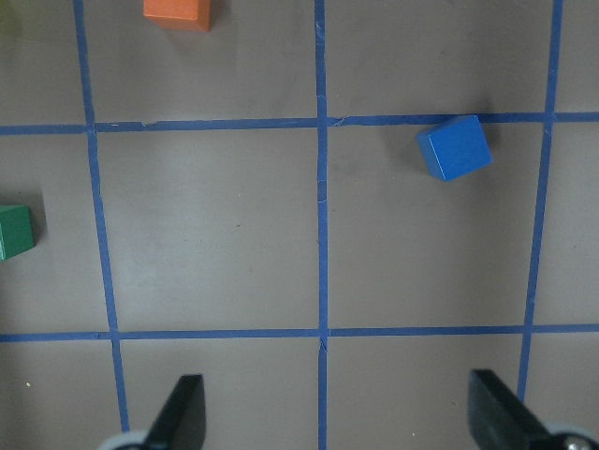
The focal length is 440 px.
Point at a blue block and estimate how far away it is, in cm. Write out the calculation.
Position in the image: (454, 147)
Edges: (425, 160), (483, 136)
Span in pixels = sqrt((483 - 425)^2 + (160 - 136)^2) = 63 px
True span: about 5.8 cm
Depth = focal length * true span / span in pixels = 440 * 5.8 / 63 = 40.5 cm
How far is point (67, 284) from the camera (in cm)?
49.9
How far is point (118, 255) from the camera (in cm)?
49.1
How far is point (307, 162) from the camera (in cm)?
46.7
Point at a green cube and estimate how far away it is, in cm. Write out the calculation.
Position in the image: (15, 222)
Edges: (16, 205), (16, 253)
Span in pixels = 253 - 205 = 48 px
True span: about 5.1 cm
Depth = focal length * true span / span in pixels = 440 * 5.1 / 48 = 46.8 cm
